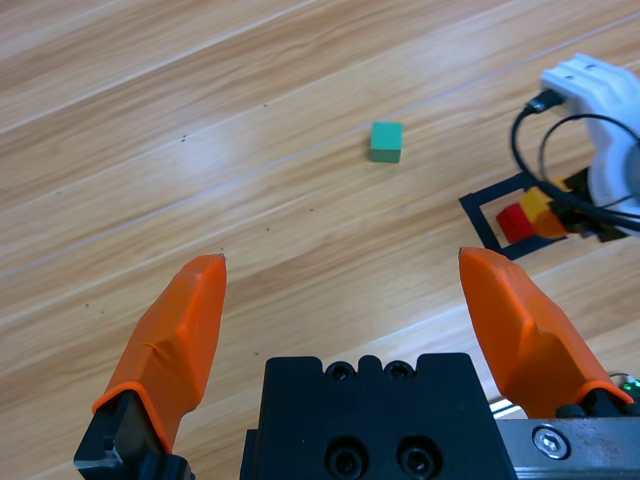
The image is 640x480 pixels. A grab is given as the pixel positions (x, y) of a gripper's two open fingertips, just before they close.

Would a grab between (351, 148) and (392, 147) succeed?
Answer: No

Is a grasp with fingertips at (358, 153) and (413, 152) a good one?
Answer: Yes

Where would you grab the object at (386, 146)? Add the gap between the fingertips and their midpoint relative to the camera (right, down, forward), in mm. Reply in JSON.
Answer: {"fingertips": [[364, 146], [408, 147]], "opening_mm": 60, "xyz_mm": [94, -134, 549]}

